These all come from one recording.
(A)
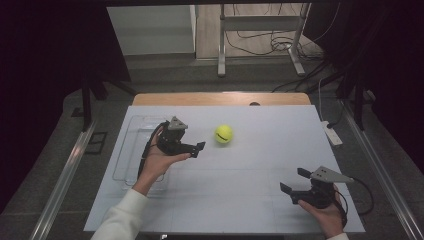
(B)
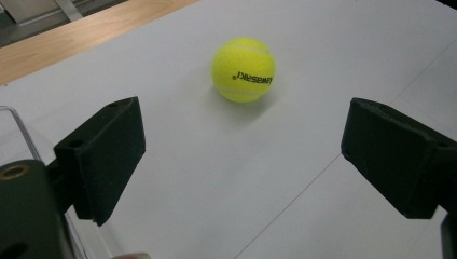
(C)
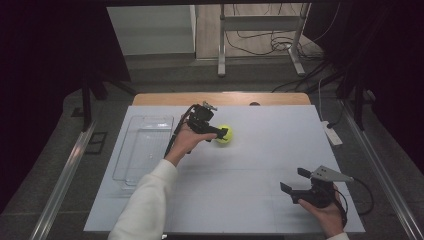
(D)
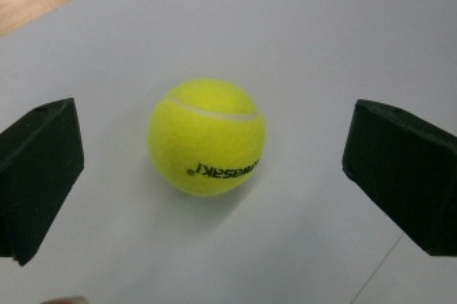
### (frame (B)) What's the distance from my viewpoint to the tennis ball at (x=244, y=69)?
That's 21.6 cm.

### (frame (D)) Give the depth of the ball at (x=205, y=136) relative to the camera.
Depth: 14.3 cm.

